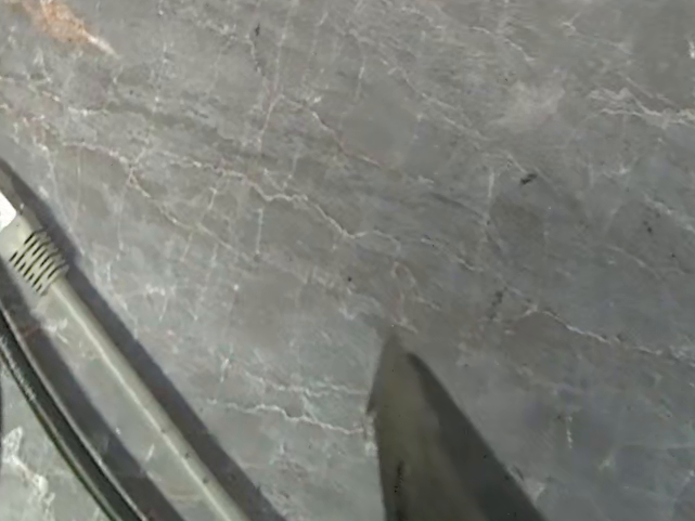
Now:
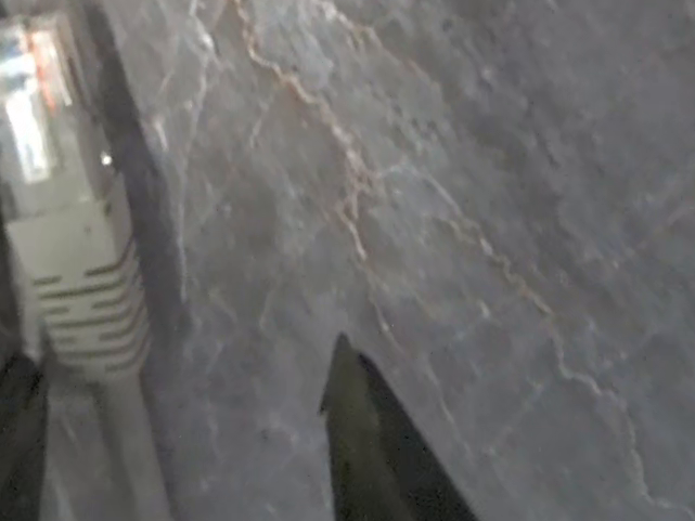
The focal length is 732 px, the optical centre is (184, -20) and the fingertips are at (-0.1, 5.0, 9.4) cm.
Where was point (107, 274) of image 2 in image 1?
[33, 238]
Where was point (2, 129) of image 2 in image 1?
out of view
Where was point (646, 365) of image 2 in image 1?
[304, 174]
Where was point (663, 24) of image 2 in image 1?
[215, 43]
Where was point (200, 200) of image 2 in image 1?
[71, 209]
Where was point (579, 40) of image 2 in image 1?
[186, 67]
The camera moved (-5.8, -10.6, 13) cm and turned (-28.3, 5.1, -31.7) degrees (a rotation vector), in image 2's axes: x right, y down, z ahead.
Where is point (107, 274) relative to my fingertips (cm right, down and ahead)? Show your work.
Match in image 1: (33, 238)
Lens distortion: small
With the camera's turn undone = (33, 238) rotated by (28.3, -5.1, 31.7) degrees = (-47, -252)
Disparity in y = -252 - 274 = -526 px
Pixels from centre = -252 - (-20) = -232 px
Depth = (focal length · move down - pixels from centre · move ahead) / disparity = (732 · (-10.6) - (-232) · 13) / (-526) = (-7759.2 - (-3016)) / (-526) = -4743.2 / (-526) = 9.0 cm
Right of the camera ≈ -0.9 cm
Down from the camera ≈ 3.4 cm
From the fingertips = (right, down, depth) - fingertips = (-0.9, 3.4, 9.0) - (-0.1, 5.0, 9.4) = (-0.8, -1.6, -0.4) cm
If I closed now, would that point be between the fingertips? maybe
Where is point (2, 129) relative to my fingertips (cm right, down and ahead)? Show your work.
Match in image 1: out of view, so can't triangulate
Depth by eye ≈ 8.5 cm
Right of the camera = (x - centre x) · depth / focal length = (2 - 184) · 8.5 / 732 = -2.1 cm
Down from the camera = (y - centre y) · depth / focal length = (129 - (-20)) · 8.5 / 732 = 1.7 cm
From the fingertips = (right, down, depth) - fingertips = (-2.1, 1.7, 8.5) - (-0.1, 5.0, 9.4) = (-2.0, -3.3, -0.9) cm
If I closed now, would that point be between the fingertips? no
